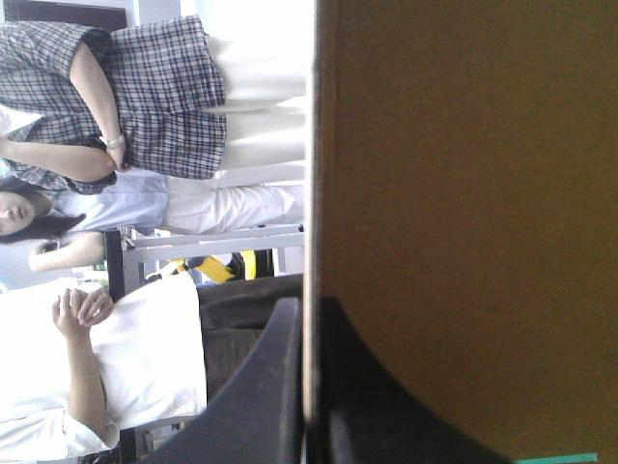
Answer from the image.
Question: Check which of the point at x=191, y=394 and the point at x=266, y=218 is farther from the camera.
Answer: The point at x=266, y=218.

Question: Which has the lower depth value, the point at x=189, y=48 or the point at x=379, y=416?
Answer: The point at x=379, y=416.

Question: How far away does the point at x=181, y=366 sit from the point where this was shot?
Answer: 1205 mm.

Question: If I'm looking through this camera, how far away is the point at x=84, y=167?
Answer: 1222 mm.

